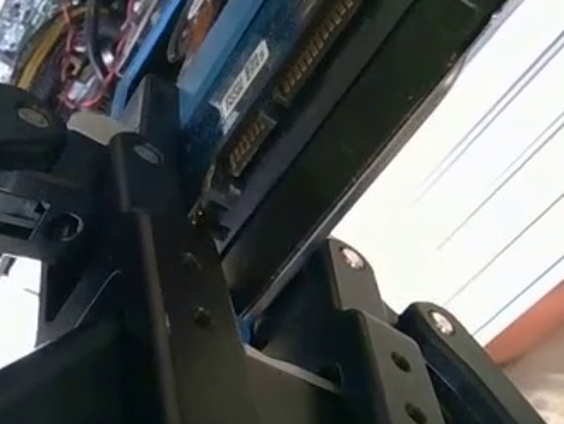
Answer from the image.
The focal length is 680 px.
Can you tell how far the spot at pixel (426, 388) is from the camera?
94mm
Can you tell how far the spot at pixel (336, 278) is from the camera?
114mm
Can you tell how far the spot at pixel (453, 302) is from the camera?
524mm
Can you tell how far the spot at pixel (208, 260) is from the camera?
93mm
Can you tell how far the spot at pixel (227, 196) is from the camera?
117mm
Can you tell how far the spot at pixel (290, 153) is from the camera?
113mm
